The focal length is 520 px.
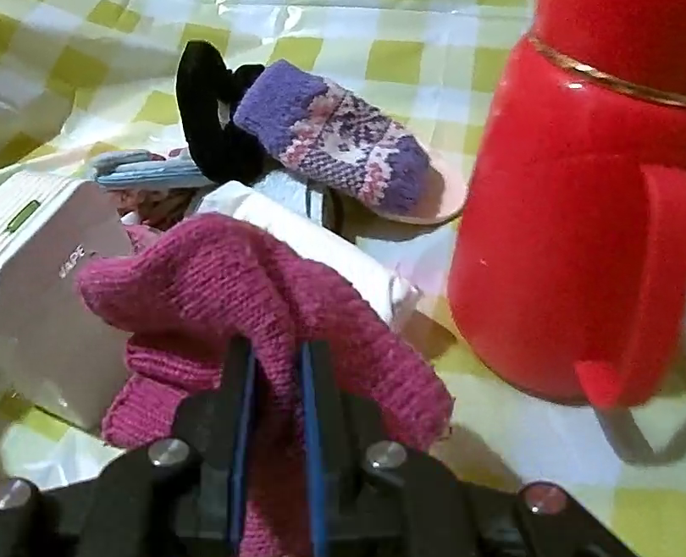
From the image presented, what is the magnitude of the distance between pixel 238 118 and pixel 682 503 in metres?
0.349

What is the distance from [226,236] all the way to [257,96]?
224 mm

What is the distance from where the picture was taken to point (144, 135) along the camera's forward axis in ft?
1.547

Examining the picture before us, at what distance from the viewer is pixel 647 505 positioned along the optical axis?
21.4cm

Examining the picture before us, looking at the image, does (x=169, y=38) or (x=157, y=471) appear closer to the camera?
(x=157, y=471)

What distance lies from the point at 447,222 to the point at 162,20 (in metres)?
0.431

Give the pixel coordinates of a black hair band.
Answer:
[210,119]

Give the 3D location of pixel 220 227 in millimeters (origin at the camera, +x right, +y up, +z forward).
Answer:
(-30, 12, 124)

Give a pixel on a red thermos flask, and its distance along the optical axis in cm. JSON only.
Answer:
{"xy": [594, 195], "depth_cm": 18.4}

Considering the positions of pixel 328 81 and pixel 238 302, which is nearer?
pixel 238 302

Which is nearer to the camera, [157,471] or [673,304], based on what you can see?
[157,471]

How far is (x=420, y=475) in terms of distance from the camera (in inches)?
3.13

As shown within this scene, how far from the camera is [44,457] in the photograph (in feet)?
0.774

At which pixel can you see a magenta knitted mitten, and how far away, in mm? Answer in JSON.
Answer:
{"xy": [240, 289], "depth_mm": 121}

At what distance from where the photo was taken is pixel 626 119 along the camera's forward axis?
0.165m

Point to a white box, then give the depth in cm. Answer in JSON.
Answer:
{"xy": [37, 281], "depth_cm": 19.1}

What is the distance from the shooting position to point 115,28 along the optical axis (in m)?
0.496

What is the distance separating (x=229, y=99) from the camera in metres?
0.325

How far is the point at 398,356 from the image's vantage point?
0.145m

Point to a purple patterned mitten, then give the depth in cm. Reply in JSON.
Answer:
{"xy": [341, 145], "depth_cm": 32.9}

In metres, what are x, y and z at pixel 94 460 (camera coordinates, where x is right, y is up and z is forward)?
(-0.126, -0.099, 0.237)
